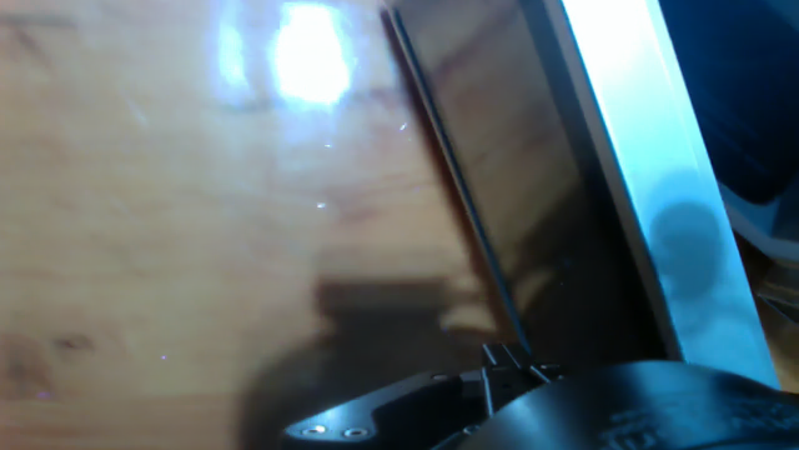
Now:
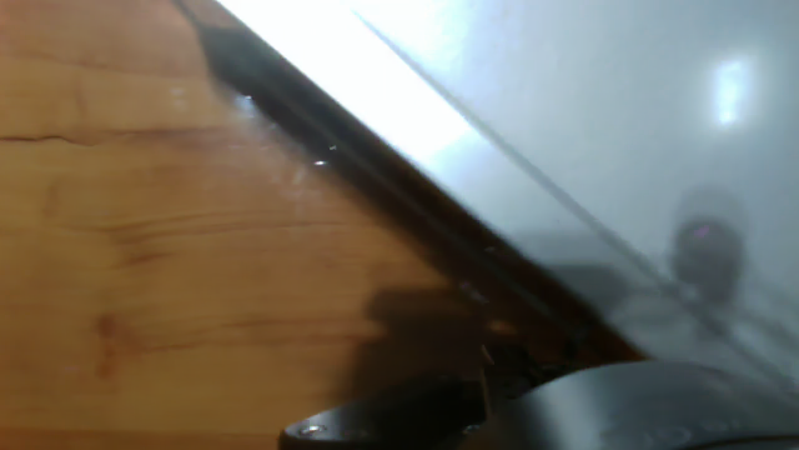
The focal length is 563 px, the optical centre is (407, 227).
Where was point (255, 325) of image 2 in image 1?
[464, 277]
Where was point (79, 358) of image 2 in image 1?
[302, 320]
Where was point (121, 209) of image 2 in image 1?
[336, 170]
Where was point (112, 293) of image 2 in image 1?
[331, 254]
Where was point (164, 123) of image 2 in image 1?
[372, 80]
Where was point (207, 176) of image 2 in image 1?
[415, 132]
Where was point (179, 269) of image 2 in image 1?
[392, 226]
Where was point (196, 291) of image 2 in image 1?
[409, 247]
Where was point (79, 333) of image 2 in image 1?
[301, 295]
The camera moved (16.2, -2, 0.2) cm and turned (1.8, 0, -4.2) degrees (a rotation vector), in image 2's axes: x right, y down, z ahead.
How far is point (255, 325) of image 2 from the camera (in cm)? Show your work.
Same point in image 1: (464, 277)
Lens distortion: small
With the camera's turn undone = (464, 277) rotated by (-1.8, 0, 4.2) degrees = (460, 299)
Disparity in x = 460 - 255 = 205 px
Pixels from centre = 460 - 407 = 53 px
Depth = (focal length · move right - pixels from centre · move ahead) / disparity = (563 · 16.2 - 53 · 0.2) / 205 = (9120.6 - 10.6) / 205 = 9110 / 205 = 44.4 cm
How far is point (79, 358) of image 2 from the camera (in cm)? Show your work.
Same point in image 1: (302, 320)
Lens distortion: small
With the camera's turn undone = (302, 320) rotated by (-1.8, 0, 4.2) degrees = (294, 330)
Disparity in x = 294 - 79 = 215 px
Pixels from centre = 294 - 407 = -113 px
Depth = (focal length · move right - pixels from centre · move ahead) / disparity = (563 · 16.2 - (-113) · 0.2) / 215 = (9120.6 - (-22.6)) / 215 = 9143.2 / 215 = 42.5 cm
